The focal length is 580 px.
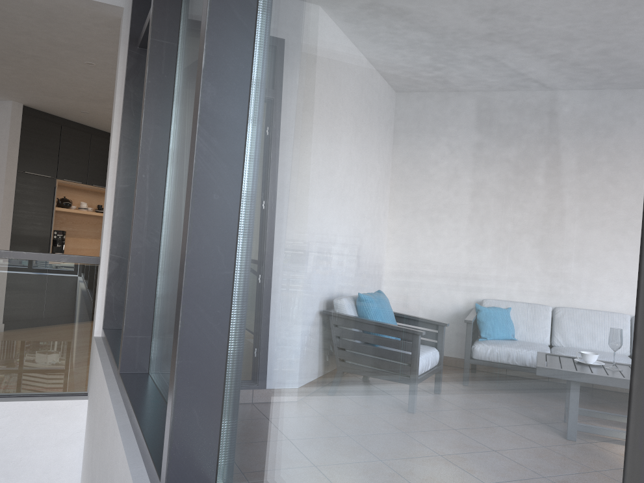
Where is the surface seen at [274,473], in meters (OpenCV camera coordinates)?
(-0.09, 0.43, 1.06)

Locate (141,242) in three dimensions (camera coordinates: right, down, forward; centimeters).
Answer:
(-78, 1, 251)

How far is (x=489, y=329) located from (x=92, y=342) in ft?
11.8

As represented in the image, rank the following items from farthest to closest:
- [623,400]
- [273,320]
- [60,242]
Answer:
[60,242] > [273,320] > [623,400]

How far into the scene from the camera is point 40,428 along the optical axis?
352cm

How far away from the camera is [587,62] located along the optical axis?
486 millimetres

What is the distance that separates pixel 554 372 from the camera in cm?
49

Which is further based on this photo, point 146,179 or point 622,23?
point 146,179

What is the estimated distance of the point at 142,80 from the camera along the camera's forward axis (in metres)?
3.68

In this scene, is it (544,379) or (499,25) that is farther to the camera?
(499,25)

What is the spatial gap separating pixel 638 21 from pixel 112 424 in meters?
2.17

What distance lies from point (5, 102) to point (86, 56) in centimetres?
260

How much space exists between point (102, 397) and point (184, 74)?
150 centimetres

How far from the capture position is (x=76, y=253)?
28.1ft

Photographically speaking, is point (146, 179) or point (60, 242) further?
point (60, 242)

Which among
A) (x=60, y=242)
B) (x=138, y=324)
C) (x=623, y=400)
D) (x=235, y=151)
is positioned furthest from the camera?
(x=60, y=242)

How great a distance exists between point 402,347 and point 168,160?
2048 millimetres

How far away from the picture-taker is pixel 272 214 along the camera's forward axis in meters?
1.20

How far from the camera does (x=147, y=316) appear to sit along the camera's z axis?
2.52 m

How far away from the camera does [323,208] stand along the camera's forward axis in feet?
3.16

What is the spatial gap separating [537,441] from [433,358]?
165 mm

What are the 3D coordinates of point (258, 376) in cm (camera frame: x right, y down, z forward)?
(-13, 28, 119)

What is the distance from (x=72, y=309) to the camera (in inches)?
145
